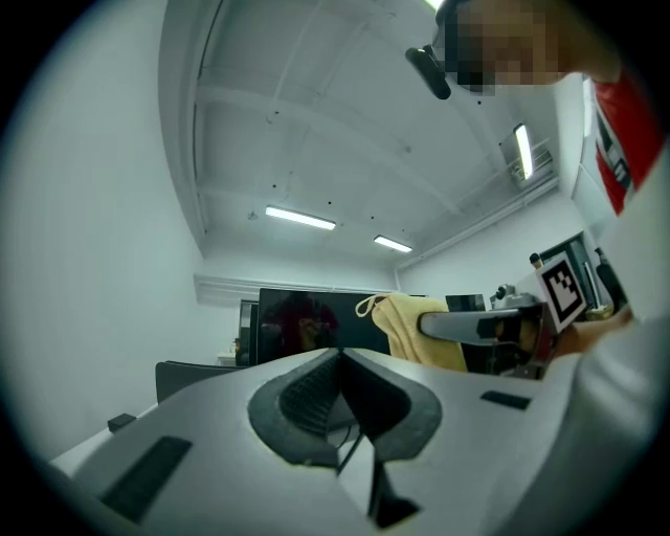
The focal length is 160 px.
> i need the depth for the surface at x=283, y=315
[m] Round it.
Close to 0.4 metres.
> Which is the more distant of the surface at x=345, y=168 and the surface at x=395, y=208?
It's the surface at x=395, y=208.
> i need the depth for the surface at x=264, y=314
[m] Round it.
It's roughly 0.3 metres from the lens.
> Let me know how far beyond the surface at x=430, y=191 the surface at x=357, y=245 sits along the viewing direction. [m] Round it.
by 1.5 metres
